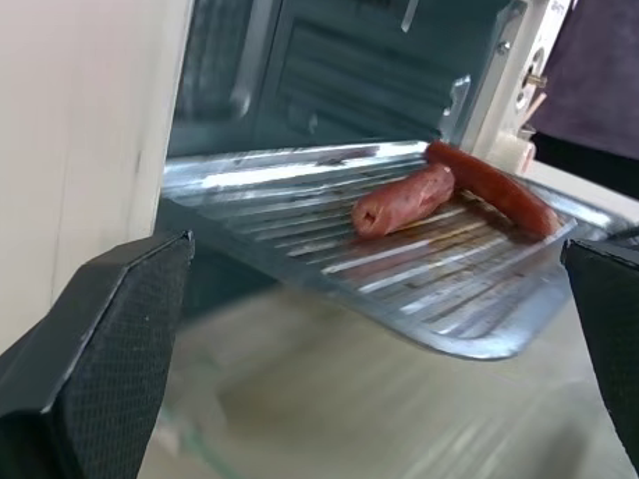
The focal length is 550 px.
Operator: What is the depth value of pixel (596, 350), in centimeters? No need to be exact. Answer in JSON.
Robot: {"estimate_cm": 9}
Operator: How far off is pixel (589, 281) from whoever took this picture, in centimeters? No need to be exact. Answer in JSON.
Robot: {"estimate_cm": 9}
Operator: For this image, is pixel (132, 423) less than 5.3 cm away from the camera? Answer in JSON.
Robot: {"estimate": false}
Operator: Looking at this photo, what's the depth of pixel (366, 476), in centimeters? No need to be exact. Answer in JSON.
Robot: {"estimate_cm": 20}
